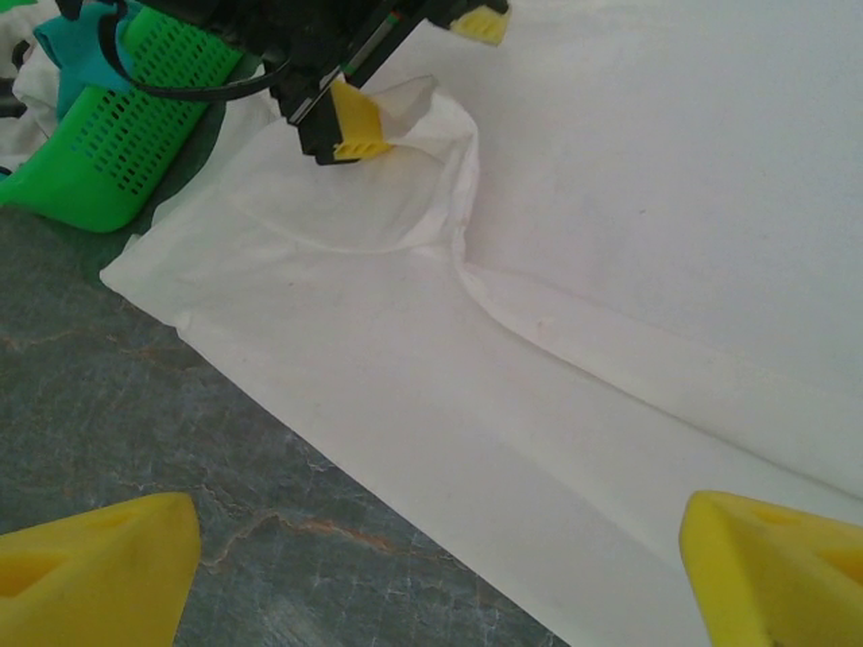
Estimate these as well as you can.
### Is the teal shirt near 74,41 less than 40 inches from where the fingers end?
Yep.

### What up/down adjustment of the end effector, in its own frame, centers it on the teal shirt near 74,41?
3.4 inches up.

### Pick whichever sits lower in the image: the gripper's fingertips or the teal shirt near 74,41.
The gripper's fingertips.

